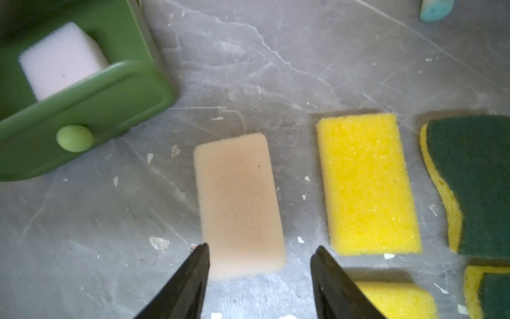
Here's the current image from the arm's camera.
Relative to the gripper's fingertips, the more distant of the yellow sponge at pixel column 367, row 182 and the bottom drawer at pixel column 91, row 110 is the bottom drawer.
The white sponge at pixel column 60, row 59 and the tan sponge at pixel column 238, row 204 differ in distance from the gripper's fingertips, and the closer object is the tan sponge.
